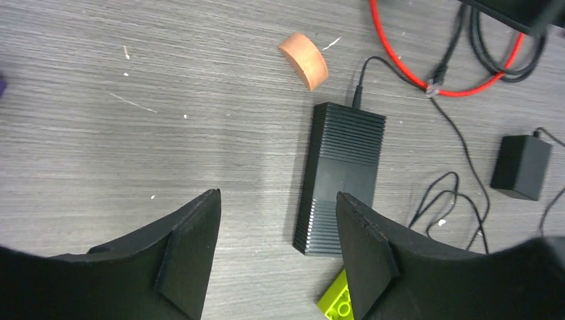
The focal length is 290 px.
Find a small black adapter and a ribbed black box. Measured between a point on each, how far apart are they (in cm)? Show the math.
Small black adapter: at (524, 153), depth ~ 33.5 cm
Ribbed black box: at (348, 128), depth ~ 26.5 cm
Offset across the image ~ 22.6 cm
Depth offset = 33.5 - 26.5 = 7.0 cm
Total distance = sqrt(offset across the image**2 + depth offset**2) = sqrt(22.6**2 + 7.0**2) = 23.7 cm
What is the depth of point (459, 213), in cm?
34.6
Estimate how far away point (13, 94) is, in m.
0.207
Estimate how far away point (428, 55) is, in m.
0.325
